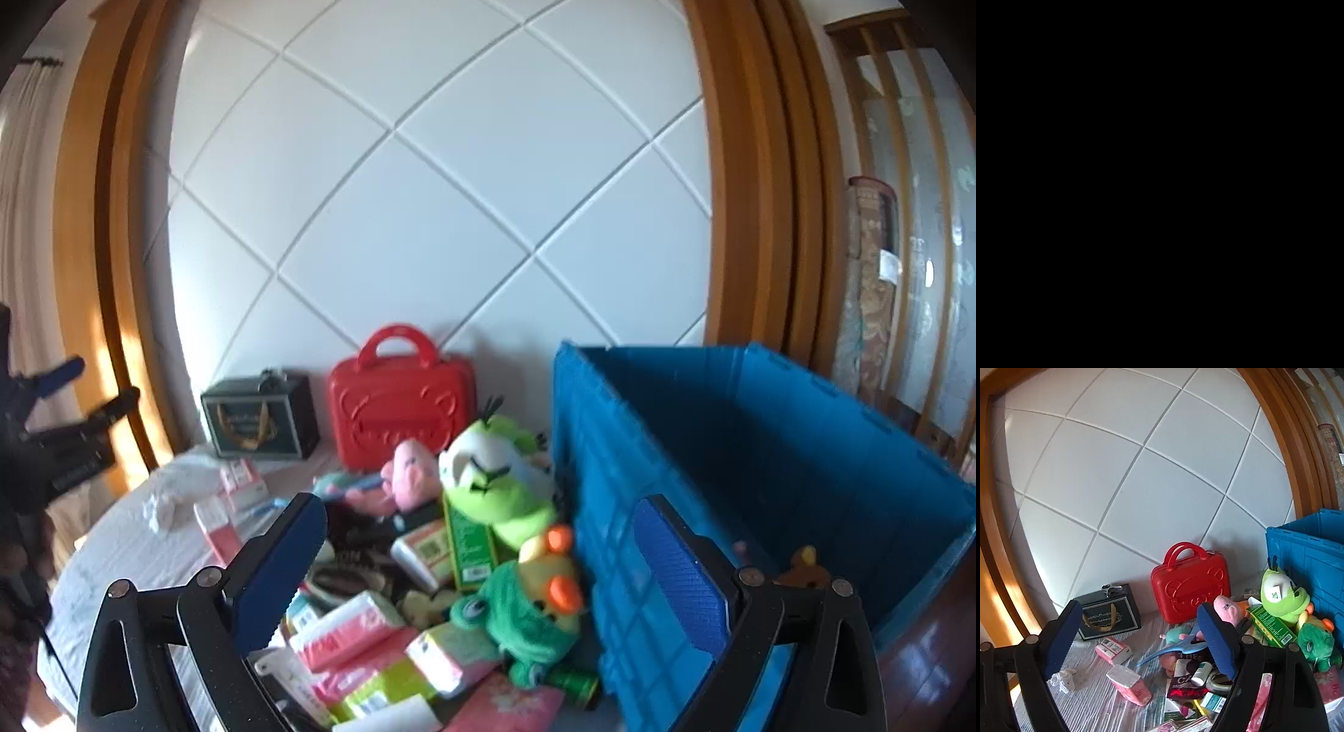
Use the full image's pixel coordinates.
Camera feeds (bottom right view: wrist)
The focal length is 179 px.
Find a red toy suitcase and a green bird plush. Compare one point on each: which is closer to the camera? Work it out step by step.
Red toy suitcase: pixel (1189, 585), depth ≈ 61.2 cm
Green bird plush: pixel (1281, 597), depth ≈ 29.2 cm
Comparison: 29.2 < 61.2
Answer: green bird plush
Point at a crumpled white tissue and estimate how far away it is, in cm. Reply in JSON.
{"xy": [1064, 679], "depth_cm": 47.1}
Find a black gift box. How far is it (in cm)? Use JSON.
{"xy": [1109, 615], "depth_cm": 69.7}
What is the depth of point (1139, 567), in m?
0.78
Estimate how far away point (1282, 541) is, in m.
0.41
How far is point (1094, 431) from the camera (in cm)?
63.9
